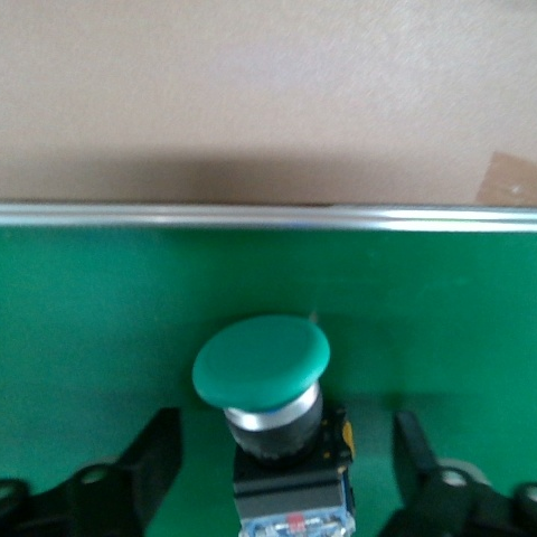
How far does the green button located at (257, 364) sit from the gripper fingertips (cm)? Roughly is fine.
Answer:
It measures 5 centimetres.
